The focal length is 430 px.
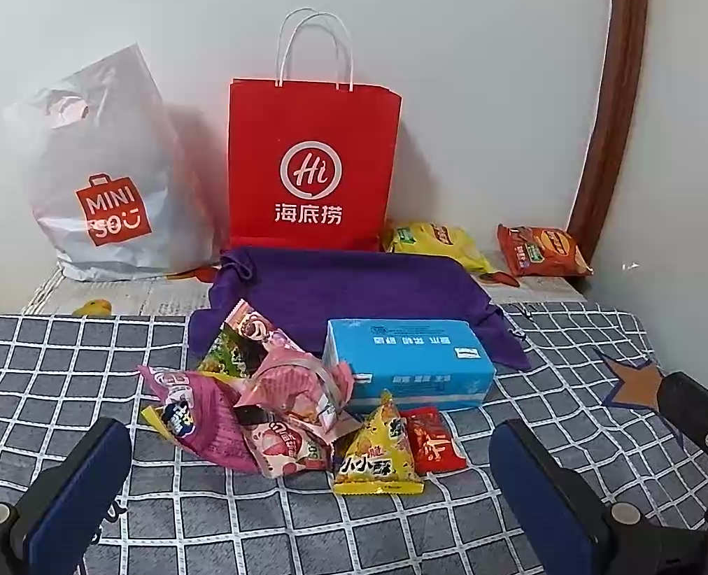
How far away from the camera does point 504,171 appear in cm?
75.5

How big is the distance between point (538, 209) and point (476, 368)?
54.5 cm

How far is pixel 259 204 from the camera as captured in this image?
59.1 cm

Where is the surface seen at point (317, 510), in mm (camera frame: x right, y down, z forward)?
(-25, 168, 292)

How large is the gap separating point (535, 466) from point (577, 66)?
2.745ft

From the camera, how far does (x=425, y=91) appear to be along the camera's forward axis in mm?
649

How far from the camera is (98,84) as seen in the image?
386 millimetres

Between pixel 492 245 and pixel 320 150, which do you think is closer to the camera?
pixel 320 150

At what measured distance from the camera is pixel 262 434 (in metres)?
0.337

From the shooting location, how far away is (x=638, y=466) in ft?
1.154

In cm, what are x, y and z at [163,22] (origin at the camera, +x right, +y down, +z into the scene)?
(-26.9, -39.5, 50.2)

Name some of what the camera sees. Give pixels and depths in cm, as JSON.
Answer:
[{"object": "red logo", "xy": [110, 185], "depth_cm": 47.8}, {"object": "yellow triangular snack packet", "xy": [379, 454], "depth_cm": 30.4}, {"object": "orange chips bag", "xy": [543, 251], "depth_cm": 75.3}, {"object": "purple crinkled snack packet", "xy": [201, 419], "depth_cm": 30.2}, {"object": "light blue rectangular tissue pack", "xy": [407, 363], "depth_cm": 38.8}, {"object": "purple folded towel", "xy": [355, 293], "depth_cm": 59.2}]

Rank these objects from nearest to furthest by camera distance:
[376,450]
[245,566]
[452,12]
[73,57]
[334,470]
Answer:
1. [245,566]
2. [376,450]
3. [334,470]
4. [73,57]
5. [452,12]

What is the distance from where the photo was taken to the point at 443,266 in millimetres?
650

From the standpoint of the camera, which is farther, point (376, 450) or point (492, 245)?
point (492, 245)

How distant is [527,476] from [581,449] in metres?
0.366

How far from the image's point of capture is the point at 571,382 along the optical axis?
0.470 meters

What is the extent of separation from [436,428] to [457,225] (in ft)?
1.650
